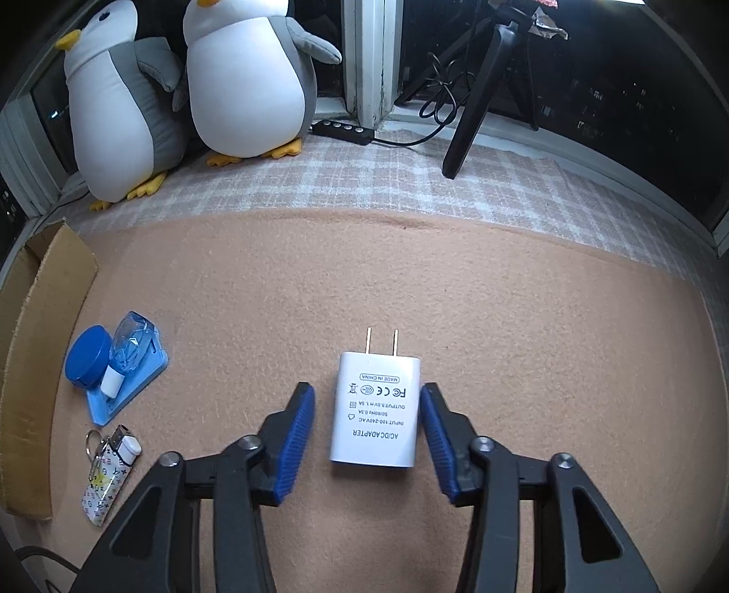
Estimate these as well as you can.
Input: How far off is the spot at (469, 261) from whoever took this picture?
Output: The depth of the spot at (469, 261) is 17.0cm.
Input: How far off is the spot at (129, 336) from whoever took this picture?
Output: The depth of the spot at (129, 336) is 12.3cm.
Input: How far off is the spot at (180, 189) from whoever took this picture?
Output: The depth of the spot at (180, 189) is 21.9cm.
